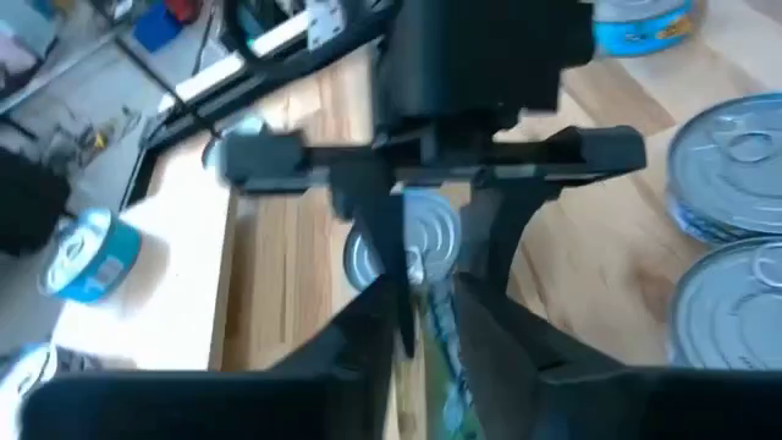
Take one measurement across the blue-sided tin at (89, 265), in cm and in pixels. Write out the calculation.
True size: about 7.9 cm
Opposite edges: (73, 298), (114, 215)
Apparent size = sqrt((114 - 73)^2 + (298 - 215)^2) = 93 px
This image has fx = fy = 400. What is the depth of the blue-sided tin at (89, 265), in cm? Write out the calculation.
Depth = focal length * true size / apparent size = 400 * 7.9 / 93 = 34.0 cm
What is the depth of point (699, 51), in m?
0.273
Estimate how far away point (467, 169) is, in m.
0.173
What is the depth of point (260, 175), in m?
0.145
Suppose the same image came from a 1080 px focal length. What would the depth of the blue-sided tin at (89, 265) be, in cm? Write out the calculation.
Depth = focal length * true size / apparent size = 1080 * 7.9 / 93 = 91.7 cm
